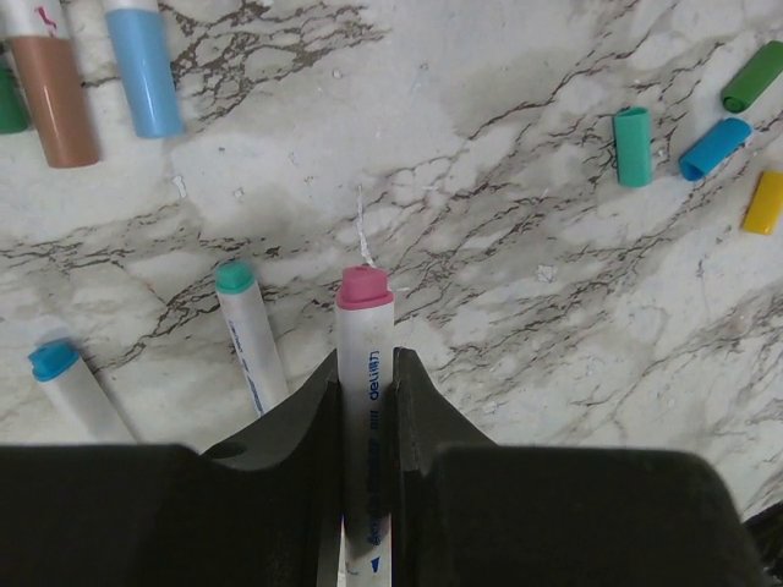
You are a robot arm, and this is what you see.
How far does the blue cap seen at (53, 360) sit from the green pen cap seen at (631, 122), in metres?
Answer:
I'd say 0.217 m.
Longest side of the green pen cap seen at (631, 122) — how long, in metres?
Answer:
About 0.031 m, I think.
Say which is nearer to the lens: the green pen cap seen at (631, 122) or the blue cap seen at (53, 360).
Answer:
Going with the blue cap.
